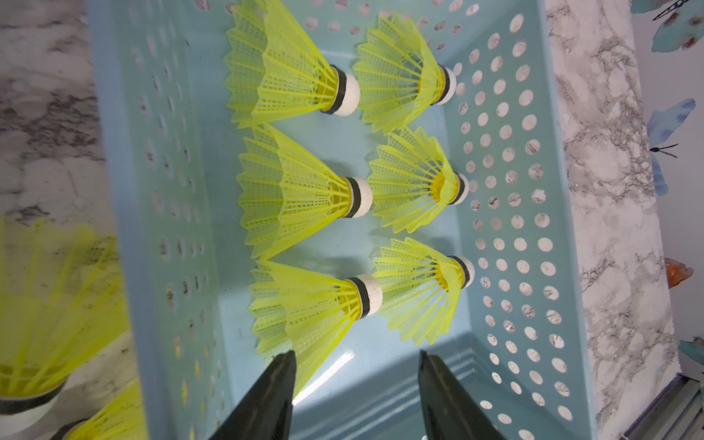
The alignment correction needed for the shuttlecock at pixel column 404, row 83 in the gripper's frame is 35 millimeters right and 92 millimeters up.
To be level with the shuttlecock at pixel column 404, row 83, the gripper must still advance 135 millimeters.
